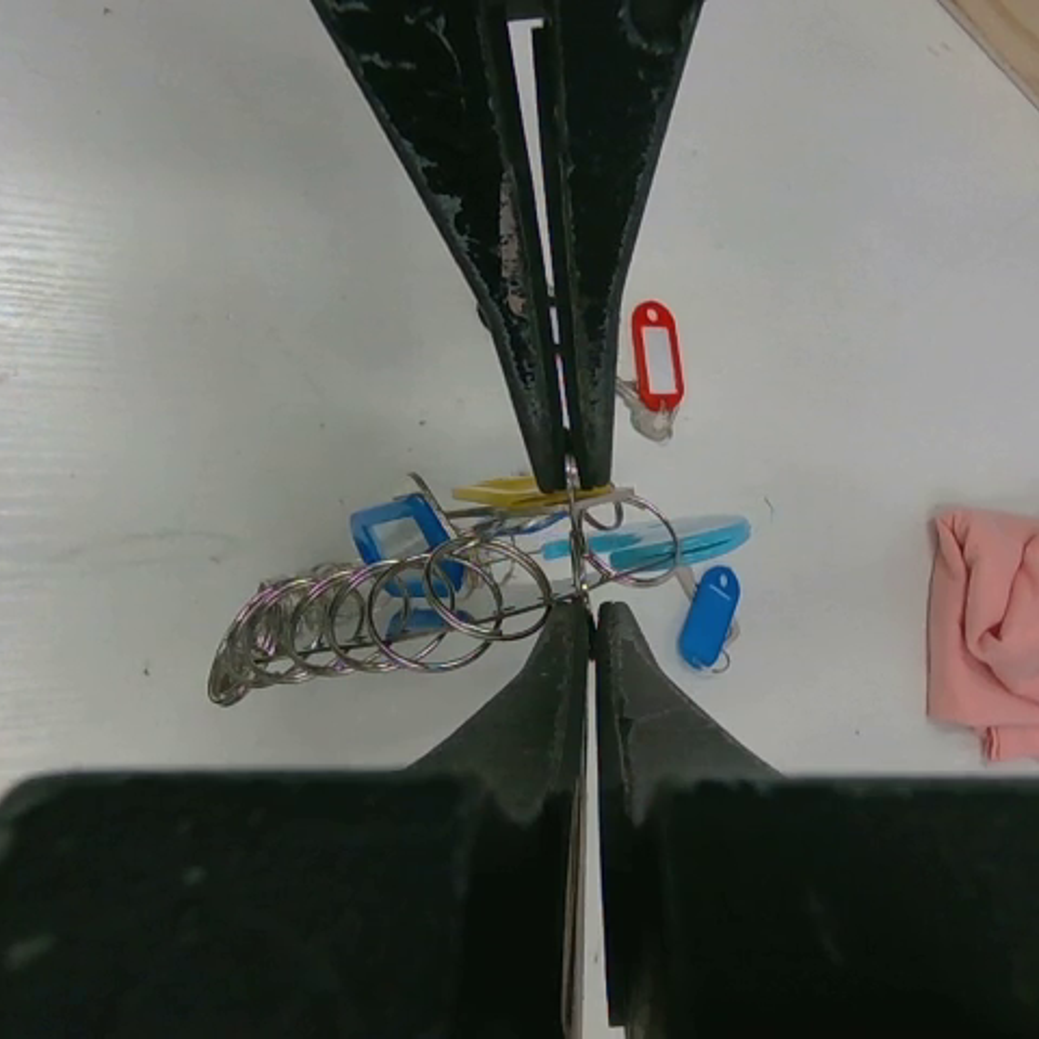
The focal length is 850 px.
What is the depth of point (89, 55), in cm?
26.3
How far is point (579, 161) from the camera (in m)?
0.100
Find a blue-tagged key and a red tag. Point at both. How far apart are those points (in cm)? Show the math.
Blue-tagged key: pixel (719, 589), depth ≈ 37.5 cm
Red tag: pixel (652, 323), depth ≈ 36.7 cm
Difference in the image plane ≈ 12.0 cm
Depth difference = 37.5 - 36.7 = 0.8 cm
Distance = √(difference in the image plane² + depth difference²) = √(12.0² + 0.8²) = 12.0 cm
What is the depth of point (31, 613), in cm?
24.9
